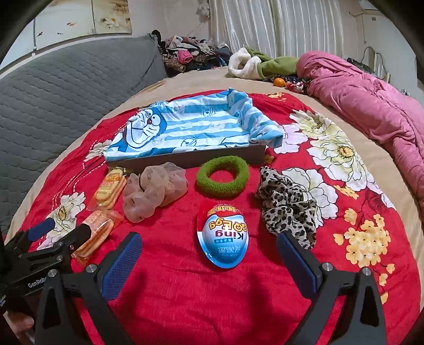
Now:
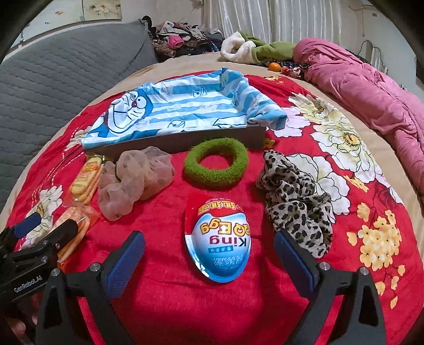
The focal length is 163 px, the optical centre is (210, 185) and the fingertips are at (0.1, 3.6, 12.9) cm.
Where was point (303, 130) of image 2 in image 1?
[301, 146]
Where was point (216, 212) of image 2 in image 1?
[220, 214]
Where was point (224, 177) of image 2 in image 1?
[228, 189]
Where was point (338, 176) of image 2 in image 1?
[328, 186]
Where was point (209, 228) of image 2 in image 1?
[215, 225]
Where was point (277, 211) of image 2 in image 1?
[269, 214]
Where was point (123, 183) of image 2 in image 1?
[147, 192]
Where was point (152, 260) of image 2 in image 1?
[169, 253]
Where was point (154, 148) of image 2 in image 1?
[171, 164]
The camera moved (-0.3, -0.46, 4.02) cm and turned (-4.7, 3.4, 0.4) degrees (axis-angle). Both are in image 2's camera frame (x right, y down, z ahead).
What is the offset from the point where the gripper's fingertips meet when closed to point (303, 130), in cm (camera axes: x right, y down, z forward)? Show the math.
Same point in image 1: (301, 146)
Lens distortion: too large to triangulate
Depth ≈ 23.5 cm
Right of the camera ≈ 16.0 cm
Down from the camera ≈ -9.4 cm
From the fingertips = (right, down, depth) - fingertips = (16.0, -9.4, 23.5) - (0.1, 3.6, 12.9) = (15.9, -13.0, 10.6) cm
Would the fingertips close on that exact spot? no
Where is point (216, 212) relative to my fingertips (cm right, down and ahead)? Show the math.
Same point in image 1: (220, 214)
Lens distortion: small
With the camera's turn undone = (220, 214) rotated by (4.7, -3.4, -0.4) degrees = (210, 200)
Disparity in y = 200 - 212 = -12 px
Pixels from centre = 200 - 185 = 15 px
Depth = (focal length × move down - pixels from centre × move ahead) / disparity = (163 × (-0.46) - 15 × 4.02) / (-12) = (-74.98 - 60.3) / (-12) = -135.28 / (-12) = 11.3 cm
Right of the camera = (x - centre x) × depth / focal length = (216 - 210) × 11.3 / 163 = 0.4 cm
Down from the camera = (y - centre y) × depth / focal length = (212 - 185) × 11.3 / 163 = 1.9 cm
From the fingertips = (right, down, depth) - fingertips = (0.4, 1.9, 11.3) - (0.1, 3.6, 12.9) = (0.3, -1.7, -1.6) cm
Would the fingertips close on that exact spot? no
